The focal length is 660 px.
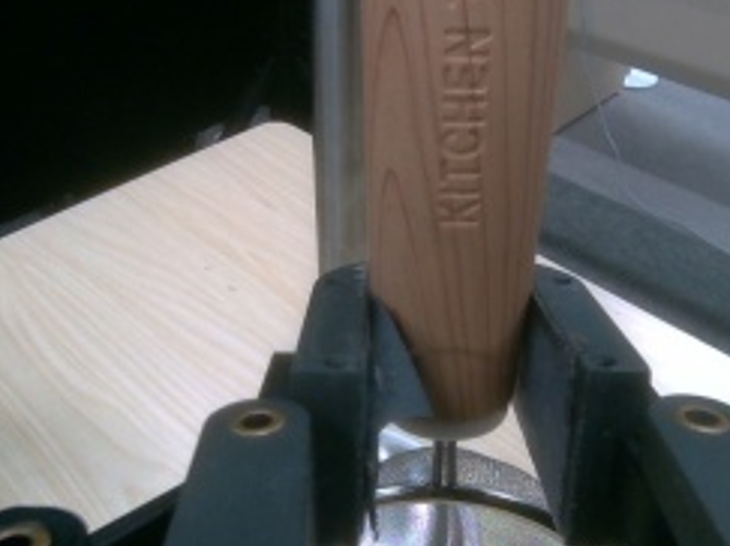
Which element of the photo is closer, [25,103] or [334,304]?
[334,304]

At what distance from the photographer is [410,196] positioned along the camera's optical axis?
0.084m

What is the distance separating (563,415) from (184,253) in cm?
49.5

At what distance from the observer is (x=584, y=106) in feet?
8.220

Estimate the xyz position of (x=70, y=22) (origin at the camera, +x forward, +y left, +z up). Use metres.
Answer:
(1.194, 0.533, 0.455)

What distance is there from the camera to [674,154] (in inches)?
94.00

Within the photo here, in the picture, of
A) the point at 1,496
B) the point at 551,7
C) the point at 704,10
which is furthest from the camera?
the point at 704,10

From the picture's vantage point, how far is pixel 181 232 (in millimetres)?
561

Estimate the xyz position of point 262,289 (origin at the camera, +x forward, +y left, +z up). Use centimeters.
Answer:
(51.3, 7.9, -1.3)

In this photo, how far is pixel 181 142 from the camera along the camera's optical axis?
5.115 feet

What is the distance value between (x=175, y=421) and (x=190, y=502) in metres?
0.385

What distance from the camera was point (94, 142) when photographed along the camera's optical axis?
4.468 feet

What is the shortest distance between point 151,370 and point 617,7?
1819mm

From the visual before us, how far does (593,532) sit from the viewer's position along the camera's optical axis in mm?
80

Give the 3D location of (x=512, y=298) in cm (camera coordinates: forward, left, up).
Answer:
(9.1, -2.1, -0.4)

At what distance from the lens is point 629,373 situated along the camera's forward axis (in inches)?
2.91

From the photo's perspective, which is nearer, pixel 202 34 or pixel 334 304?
pixel 334 304

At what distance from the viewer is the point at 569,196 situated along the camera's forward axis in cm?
217.2

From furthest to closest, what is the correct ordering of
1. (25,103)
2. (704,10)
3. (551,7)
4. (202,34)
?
(704,10) → (202,34) → (25,103) → (551,7)

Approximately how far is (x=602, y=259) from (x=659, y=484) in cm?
198.9

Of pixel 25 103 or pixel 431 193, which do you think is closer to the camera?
pixel 431 193

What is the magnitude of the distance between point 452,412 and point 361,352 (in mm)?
24

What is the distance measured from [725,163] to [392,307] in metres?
2.651
